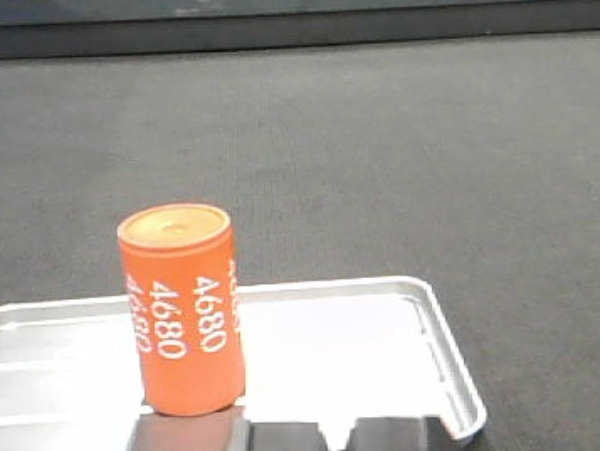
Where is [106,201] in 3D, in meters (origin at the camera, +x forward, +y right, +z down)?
(0.610, -0.139, -0.018)

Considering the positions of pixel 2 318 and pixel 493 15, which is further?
pixel 493 15

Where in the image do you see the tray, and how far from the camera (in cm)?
(44,409), 36.7 cm

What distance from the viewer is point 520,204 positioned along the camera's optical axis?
0.569 metres

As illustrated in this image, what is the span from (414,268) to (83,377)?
19.9cm

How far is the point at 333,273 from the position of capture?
487 mm

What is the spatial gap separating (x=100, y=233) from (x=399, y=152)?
0.837 ft

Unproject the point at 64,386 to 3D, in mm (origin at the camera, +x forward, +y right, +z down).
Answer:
(383, -106, 73)

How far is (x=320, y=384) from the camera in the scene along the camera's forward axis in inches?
14.73

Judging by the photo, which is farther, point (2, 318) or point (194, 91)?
point (194, 91)

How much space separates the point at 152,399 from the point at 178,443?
0.093 feet

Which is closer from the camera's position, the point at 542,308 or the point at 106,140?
the point at 542,308

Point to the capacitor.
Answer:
(180, 310)

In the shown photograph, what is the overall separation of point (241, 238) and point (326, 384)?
0.187 meters

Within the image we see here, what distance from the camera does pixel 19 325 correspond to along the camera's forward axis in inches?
17.34

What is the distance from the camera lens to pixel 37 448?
0.343m

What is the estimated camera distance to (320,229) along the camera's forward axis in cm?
54.6

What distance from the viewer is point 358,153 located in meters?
0.686

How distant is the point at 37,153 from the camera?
715mm
